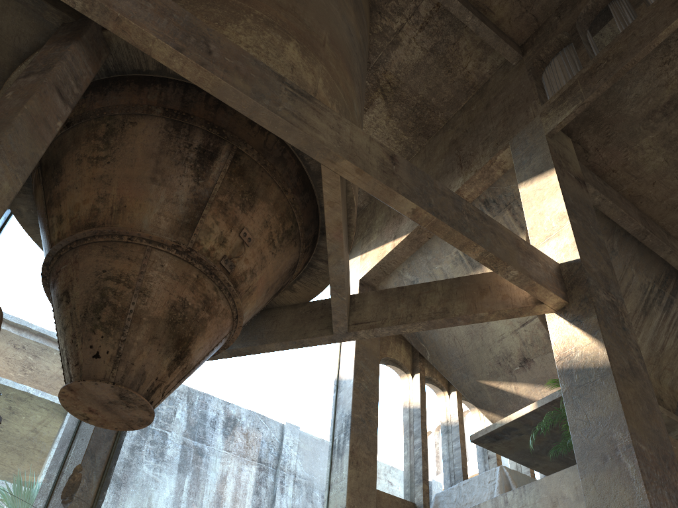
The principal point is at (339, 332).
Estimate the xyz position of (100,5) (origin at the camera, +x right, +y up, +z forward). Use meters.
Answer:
(-1.83, 2.50, 4.45)

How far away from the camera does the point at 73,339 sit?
5.06 m

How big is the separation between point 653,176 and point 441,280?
187 inches

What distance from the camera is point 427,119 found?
37.3ft

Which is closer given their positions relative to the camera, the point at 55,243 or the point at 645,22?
the point at 55,243

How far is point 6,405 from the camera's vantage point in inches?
1545

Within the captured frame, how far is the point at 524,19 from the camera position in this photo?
9.83 m

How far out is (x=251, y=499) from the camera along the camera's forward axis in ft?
159

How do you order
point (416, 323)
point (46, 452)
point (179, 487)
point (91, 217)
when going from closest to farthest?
1. point (91, 217)
2. point (416, 323)
3. point (46, 452)
4. point (179, 487)

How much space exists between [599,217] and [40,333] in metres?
39.5

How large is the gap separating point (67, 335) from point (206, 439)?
45948 mm

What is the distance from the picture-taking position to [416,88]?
429 inches

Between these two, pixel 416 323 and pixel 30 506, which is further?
pixel 30 506

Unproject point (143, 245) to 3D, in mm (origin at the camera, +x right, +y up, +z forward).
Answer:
(-1745, 782, 5190)

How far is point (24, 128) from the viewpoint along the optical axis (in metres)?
4.17

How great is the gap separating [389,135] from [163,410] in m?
40.1

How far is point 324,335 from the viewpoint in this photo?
7431 mm

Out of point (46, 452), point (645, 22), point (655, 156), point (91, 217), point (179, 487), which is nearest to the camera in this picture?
point (91, 217)

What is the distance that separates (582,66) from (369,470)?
6857mm

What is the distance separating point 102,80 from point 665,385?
1087 centimetres

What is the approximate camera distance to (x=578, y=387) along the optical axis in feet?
19.9

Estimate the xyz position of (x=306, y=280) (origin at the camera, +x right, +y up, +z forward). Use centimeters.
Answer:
(-42, 68, 759)

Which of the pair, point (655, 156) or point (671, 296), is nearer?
point (655, 156)
